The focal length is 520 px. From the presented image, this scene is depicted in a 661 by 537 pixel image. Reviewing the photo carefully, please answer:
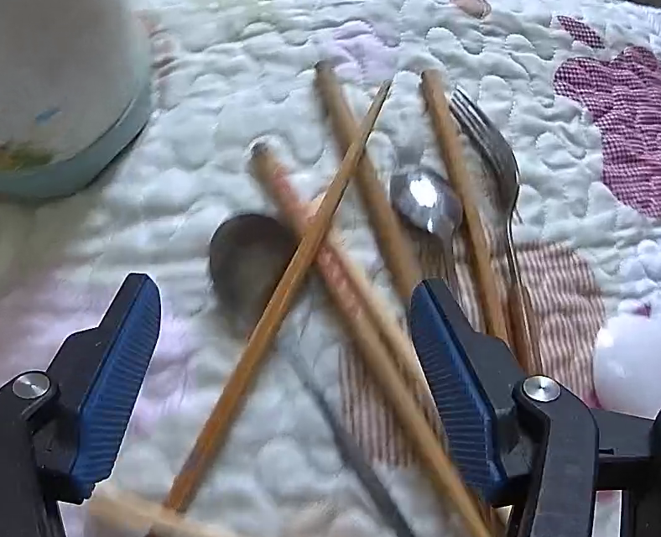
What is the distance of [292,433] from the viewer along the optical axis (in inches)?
7.19

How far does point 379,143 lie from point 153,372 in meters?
0.135

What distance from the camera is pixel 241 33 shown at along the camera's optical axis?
229 mm

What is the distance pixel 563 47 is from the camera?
267 millimetres

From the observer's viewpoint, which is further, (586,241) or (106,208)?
(586,241)

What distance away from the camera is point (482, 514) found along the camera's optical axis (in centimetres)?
18.0

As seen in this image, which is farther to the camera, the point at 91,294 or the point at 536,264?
the point at 536,264

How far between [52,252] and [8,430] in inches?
5.39

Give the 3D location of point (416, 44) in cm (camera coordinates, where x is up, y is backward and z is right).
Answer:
(11.4, -24.6, 4.6)

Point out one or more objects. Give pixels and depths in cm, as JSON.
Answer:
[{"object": "fork", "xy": [492, 160], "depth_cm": 23.4}]

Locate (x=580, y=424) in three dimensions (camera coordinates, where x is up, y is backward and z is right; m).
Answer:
(-0.027, -0.074, 0.040)

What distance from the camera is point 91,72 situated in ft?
0.498

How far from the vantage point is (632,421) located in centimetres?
7.8

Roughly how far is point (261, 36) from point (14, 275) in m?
0.159

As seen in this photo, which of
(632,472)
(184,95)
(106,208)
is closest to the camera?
(632,472)

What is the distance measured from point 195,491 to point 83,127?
0.449ft

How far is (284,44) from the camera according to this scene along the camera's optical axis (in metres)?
0.231

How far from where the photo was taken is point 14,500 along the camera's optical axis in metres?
0.054
